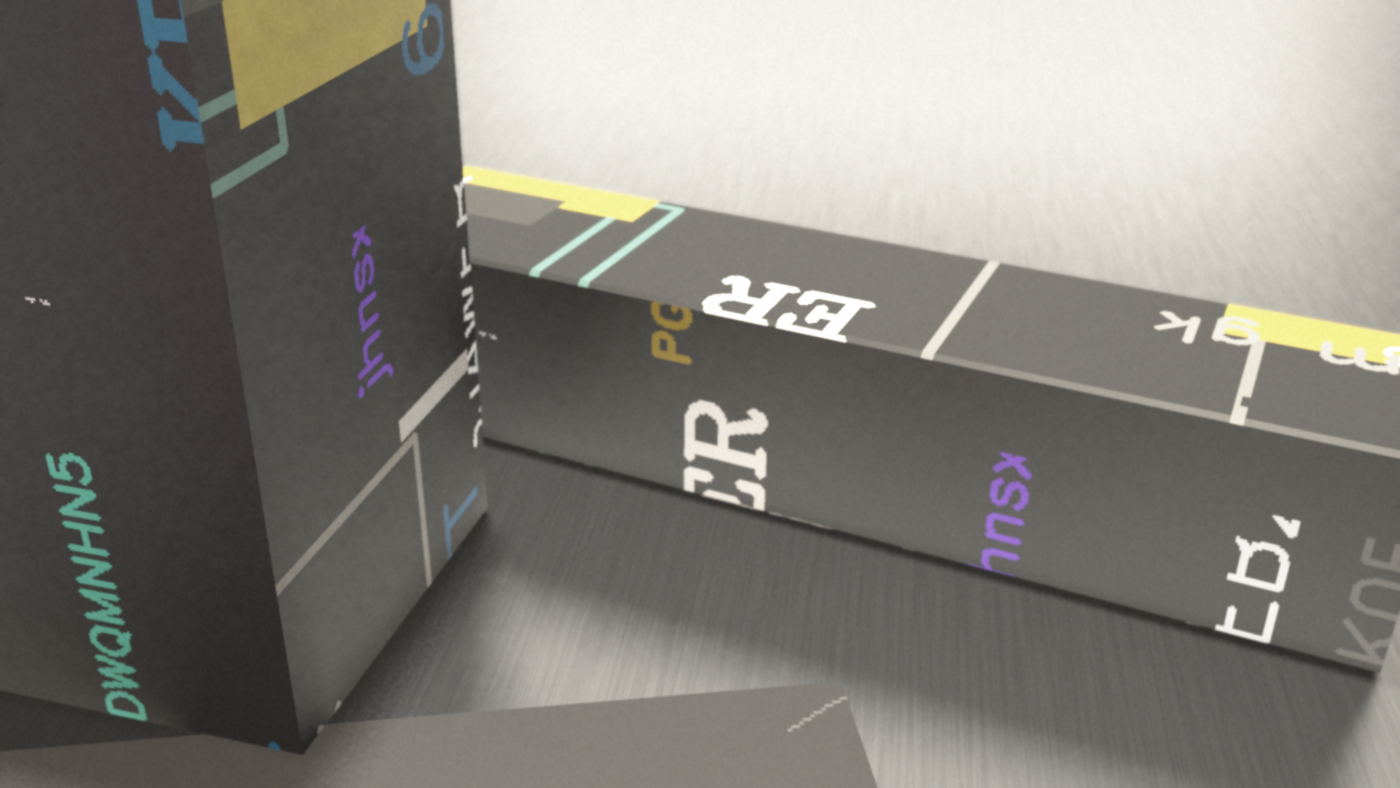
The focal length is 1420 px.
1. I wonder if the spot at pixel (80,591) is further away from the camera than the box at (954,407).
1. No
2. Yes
1.
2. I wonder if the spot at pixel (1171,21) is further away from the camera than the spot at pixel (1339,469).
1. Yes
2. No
1.
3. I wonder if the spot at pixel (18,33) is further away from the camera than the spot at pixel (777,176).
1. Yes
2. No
2.
